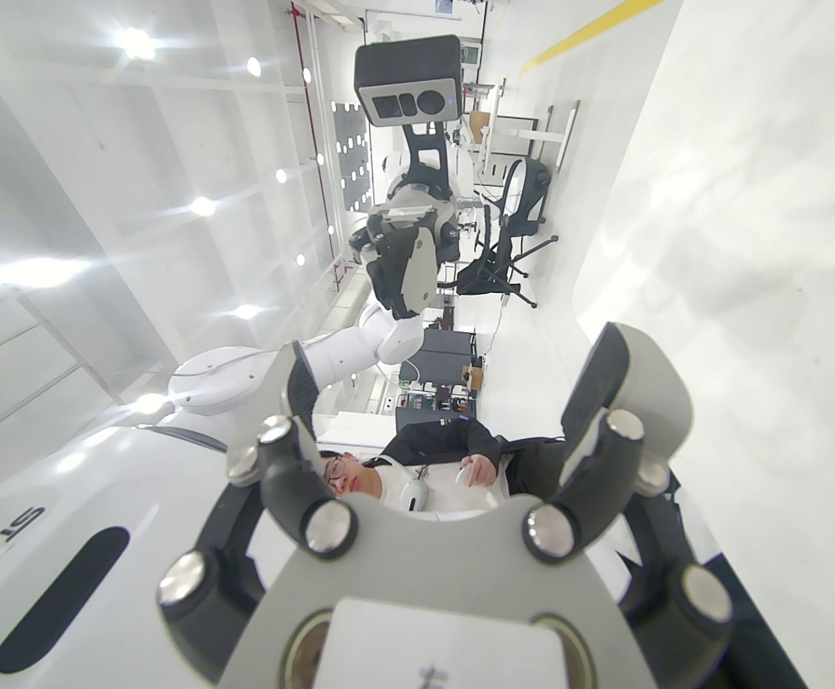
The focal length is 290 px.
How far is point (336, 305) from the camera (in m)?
6.40
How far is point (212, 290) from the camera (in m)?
4.10
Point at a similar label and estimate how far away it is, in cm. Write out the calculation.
Position in the image: (444, 646)
Edges: (324, 644), (561, 644)
Size in the image = 561 - 324 = 237 px
Actual size: about 3.8 cm
Depth = focal length * actual size / size in the image = 290 * 3.8 / 237 = 4.6 cm
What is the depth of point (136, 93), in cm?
321.3
